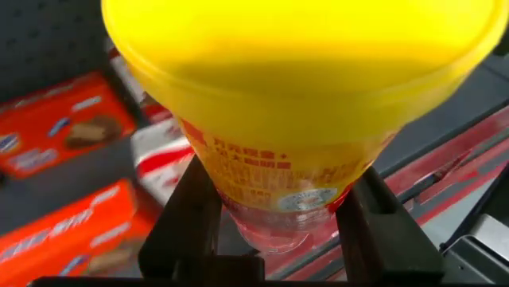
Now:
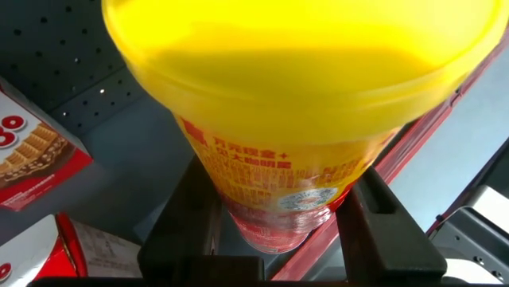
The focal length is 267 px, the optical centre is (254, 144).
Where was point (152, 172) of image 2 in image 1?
hidden
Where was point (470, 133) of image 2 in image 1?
out of view
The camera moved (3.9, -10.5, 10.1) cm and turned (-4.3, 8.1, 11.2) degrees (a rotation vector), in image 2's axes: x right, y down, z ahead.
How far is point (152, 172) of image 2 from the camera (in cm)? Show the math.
Match in image 1: hidden, so can't triangulate
Depth ≈ 32.3 cm
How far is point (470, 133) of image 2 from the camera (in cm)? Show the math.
Match in image 1: out of view, so can't triangulate
Depth ≈ 135.2 cm
